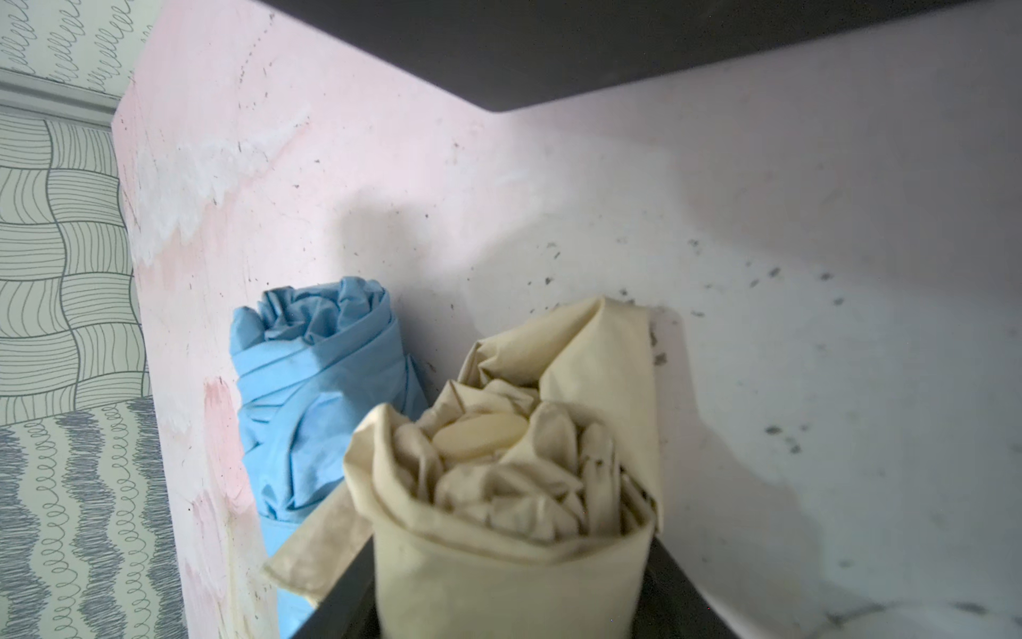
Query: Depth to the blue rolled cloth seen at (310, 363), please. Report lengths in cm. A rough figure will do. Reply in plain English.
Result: The blue rolled cloth seen at (310, 363) appears at a camera distance of 9 cm.
